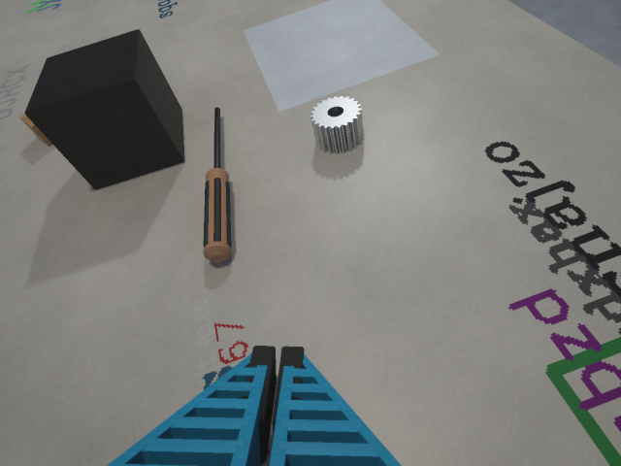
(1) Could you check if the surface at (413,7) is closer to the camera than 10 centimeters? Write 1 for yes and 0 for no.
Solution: 0
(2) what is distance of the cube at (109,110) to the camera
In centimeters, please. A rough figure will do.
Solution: Approximately 18 centimeters
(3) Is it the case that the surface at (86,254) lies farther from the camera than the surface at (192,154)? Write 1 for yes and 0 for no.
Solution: 0
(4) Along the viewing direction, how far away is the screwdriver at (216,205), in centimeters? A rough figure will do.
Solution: Approximately 17 centimeters
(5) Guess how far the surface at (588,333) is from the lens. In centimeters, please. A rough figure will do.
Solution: Approximately 12 centimeters
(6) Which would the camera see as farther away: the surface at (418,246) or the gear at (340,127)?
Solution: The gear at (340,127)
